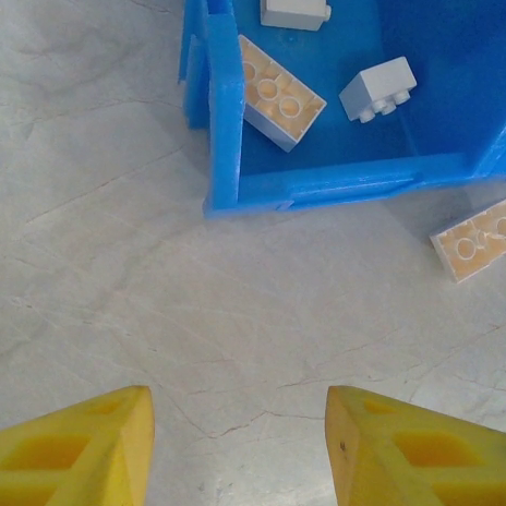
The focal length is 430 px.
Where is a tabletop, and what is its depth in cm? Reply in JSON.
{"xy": [57, 257], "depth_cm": 23.9}
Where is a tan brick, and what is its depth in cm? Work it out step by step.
Location: (482, 238)
Endpoints: (471, 216), (494, 260)
Span in pixels = sqrt((494 - 471)**2 + (260 - 216)**2) = 50 px
True span ~ 3.1 cm
Distance from the camera = focal length * true span / span in pixels = 430 * 3.1 / 50 = 26.7 cm
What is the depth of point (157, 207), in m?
0.252
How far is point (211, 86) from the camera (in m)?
0.159
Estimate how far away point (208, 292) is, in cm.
25.3
